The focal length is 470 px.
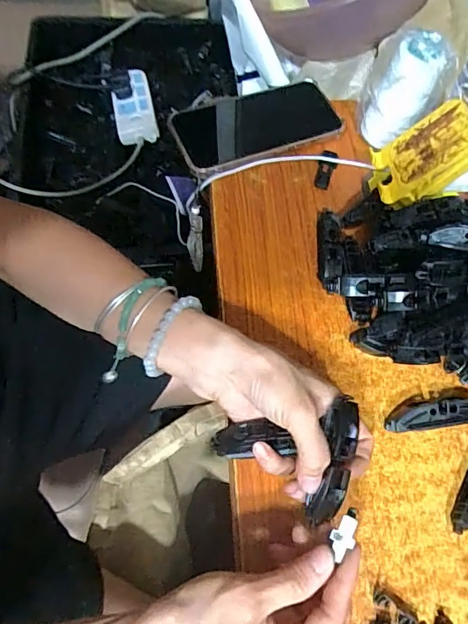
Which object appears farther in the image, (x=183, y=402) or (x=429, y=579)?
(x=183, y=402)

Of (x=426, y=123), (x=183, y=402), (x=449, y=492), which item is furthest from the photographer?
(x=183, y=402)

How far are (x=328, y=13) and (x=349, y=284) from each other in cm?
48.4

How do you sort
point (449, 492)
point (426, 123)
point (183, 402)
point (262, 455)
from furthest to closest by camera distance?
point (183, 402) > point (426, 123) > point (449, 492) > point (262, 455)

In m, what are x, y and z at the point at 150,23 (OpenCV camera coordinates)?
(-0.184, -0.636, 1.014)

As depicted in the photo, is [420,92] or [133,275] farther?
[420,92]

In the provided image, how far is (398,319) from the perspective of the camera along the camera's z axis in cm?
35.8

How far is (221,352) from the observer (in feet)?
1.01

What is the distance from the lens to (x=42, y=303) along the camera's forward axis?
1.212 ft

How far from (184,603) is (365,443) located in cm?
14.6

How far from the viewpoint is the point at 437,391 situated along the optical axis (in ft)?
1.23

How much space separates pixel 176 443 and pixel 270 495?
0.22m

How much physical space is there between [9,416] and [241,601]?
1.025ft

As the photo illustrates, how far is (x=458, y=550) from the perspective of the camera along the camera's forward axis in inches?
12.76

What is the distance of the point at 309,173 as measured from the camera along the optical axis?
1.493ft

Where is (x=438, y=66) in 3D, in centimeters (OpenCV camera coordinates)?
(17.7, -21.3, 38.8)

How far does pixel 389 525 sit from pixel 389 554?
0.02m

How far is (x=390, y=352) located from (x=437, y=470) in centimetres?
9.3

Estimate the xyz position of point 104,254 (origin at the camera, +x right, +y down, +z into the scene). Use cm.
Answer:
(-9.6, -4.3, 35.0)

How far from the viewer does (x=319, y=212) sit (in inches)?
17.31

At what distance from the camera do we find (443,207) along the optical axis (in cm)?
40.6

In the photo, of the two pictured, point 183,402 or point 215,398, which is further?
point 183,402

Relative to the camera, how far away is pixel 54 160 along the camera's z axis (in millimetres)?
891
